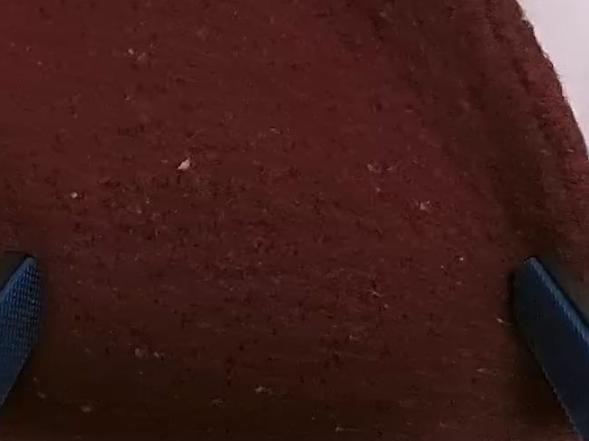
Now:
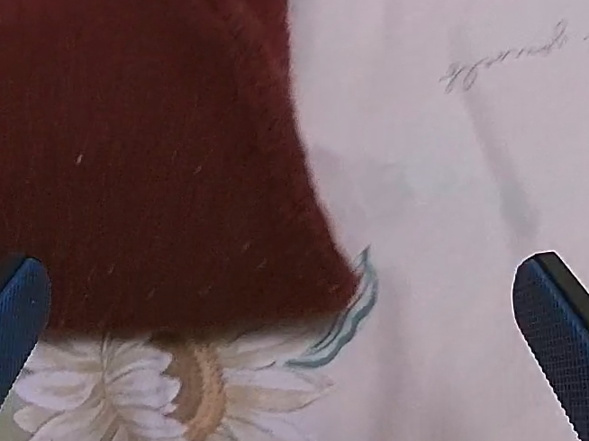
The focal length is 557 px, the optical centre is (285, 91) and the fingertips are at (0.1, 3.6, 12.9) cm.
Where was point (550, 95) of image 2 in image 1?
out of view
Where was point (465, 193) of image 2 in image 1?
out of view
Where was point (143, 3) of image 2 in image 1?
out of view
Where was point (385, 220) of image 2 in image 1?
out of view
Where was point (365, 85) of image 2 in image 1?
out of view
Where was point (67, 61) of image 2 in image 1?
out of view
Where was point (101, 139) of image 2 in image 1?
[215, 96]
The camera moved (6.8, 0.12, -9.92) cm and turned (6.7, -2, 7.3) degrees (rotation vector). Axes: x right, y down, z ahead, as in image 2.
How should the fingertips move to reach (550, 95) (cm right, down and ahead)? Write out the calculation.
Same point in image 1: out of view, so can't triangulate
Depth by eye ≈ 24.6 cm
Right of the camera ≈ 12.7 cm
Down from the camera ≈ 0.2 cm
Offset = (right, down, depth) - fingertips = (12.7, 0.2, 24.6) - (0.1, 3.6, 12.9) = (12.6, -3.4, 11.7) cm
If I closed now, would that point be between the fingertips? no
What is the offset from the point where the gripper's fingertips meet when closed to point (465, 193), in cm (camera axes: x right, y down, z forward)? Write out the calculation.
Same point in image 1: out of view, so can't triangulate
Depth by eye ≈ 22.1 cm
Right of the camera ≈ 7.5 cm
Down from the camera ≈ 4.3 cm
Offset = (right, down, depth) - fingertips = (7.5, 4.3, 22.1) - (0.1, 3.6, 12.9) = (7.4, 0.7, 9.2) cm
If I closed now, would that point be between the fingertips? no
